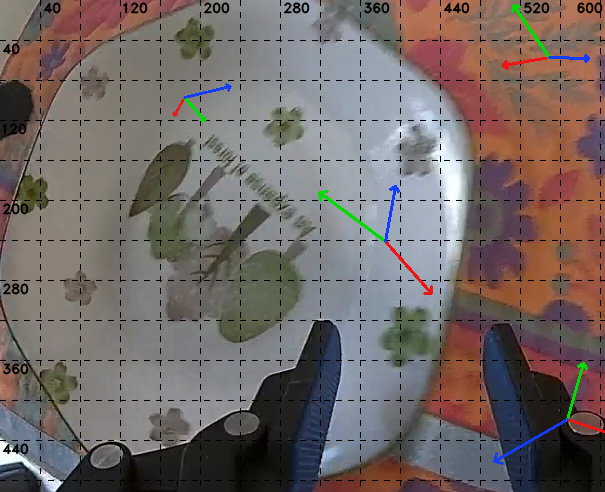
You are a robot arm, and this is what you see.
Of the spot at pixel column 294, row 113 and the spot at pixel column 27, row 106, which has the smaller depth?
the spot at pixel column 27, row 106

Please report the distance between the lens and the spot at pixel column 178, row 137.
19.4 centimetres

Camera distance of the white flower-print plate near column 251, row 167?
18.3 centimetres

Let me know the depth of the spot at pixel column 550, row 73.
18.0 centimetres

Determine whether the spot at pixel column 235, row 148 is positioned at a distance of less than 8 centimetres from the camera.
no

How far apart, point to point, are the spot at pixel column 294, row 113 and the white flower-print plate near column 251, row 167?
2.7 centimetres

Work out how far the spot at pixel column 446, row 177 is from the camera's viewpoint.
13.8 centimetres

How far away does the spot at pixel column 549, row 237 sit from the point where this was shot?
16.9 centimetres

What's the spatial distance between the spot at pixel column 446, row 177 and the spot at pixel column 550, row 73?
9.9 centimetres

